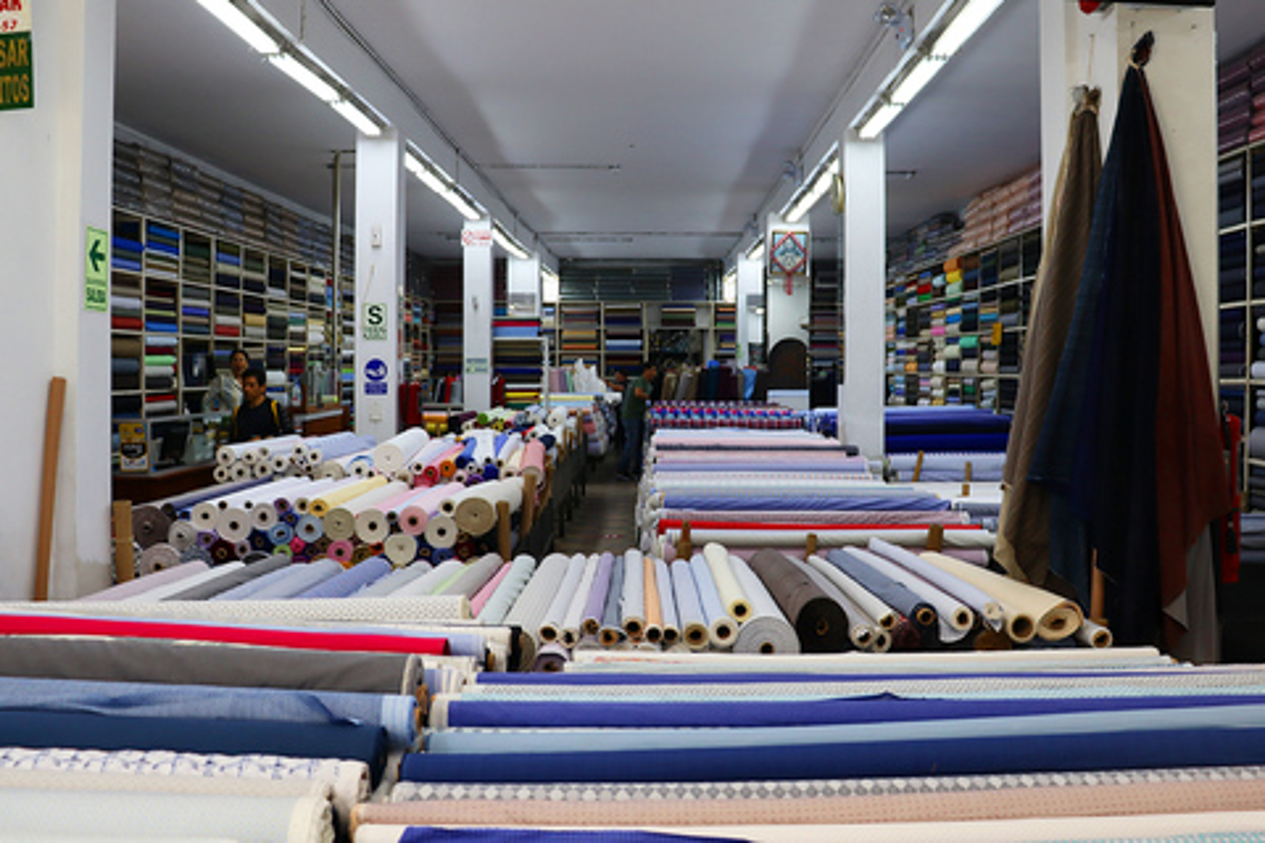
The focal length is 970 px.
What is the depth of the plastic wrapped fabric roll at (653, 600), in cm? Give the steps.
Edges: (652, 557), (654, 644)
True size ≈ 20.1 cm
Apparent size = √((654 − 652)² + (644 − 557)²) = 87 px
Depth = focal length × true size ÷ apparent size = 970 × 20.1 ÷ 87 = 224.1 cm
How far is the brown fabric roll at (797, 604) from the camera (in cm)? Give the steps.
Edges: (774, 551), (836, 653)
True size ≈ 27.7 cm
Apparent size = √((836 − 774)² + (653 − 551)²) = 119 px
Depth = focal length × true size ÷ apparent size = 970 × 27.7 ÷ 119 = 225.8 cm
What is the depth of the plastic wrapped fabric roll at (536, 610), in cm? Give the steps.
Edges: (552, 553), (511, 667)
True size ≈ 29.8 cm
Apparent size = √((552 − 511)² + (667 − 553)²) = 121 px
Depth = focal length × true size ÷ apparent size = 970 × 29.8 ÷ 121 = 238.9 cm
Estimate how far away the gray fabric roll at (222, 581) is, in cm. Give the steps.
Edges: (179, 600), (285, 555)
True size ≈ 29.3 cm
Apparent size = √((285 − 179)² + (600 − 555)²) = 115 px
Depth = focal length × true size ÷ apparent size = 970 × 29.3 ÷ 115 = 247.1 cm
